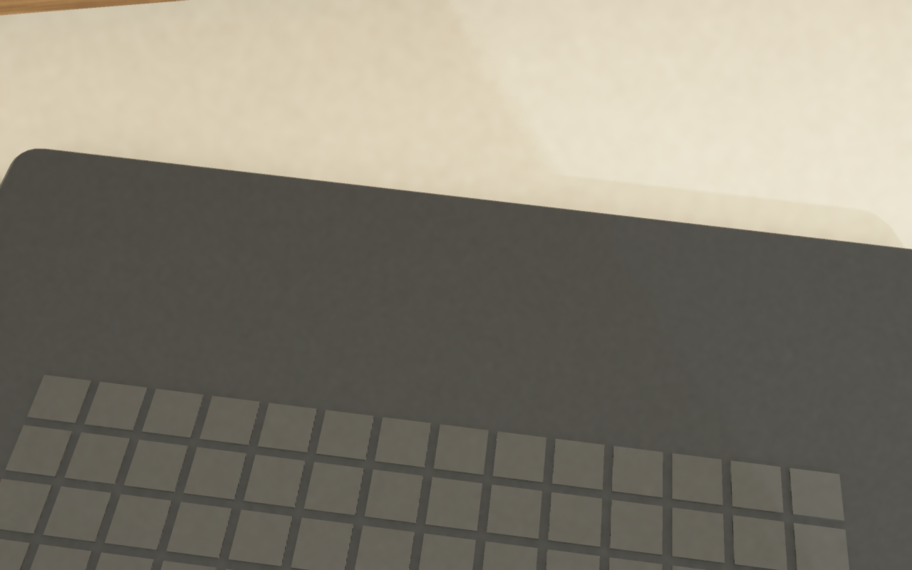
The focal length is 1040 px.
Measured from the camera, the point at (318,221) is 39.2 centimeters away.
Going straight from the point at (432,432) to the point at (261,196) covers 12.0 centimeters.
The z-distance from the camera to the point at (848,438) is 34.6 centimeters.
Looking through the camera, the point at (694,516) is about 32.7 centimeters away.
The point at (694,516) and the point at (30,228) are 25.6 centimeters apart.
The point at (30,228) lies at roughly 38.5 centimeters from the camera.
For the point at (432,432) versus the point at (261,196), the deeper object is the point at (261,196).
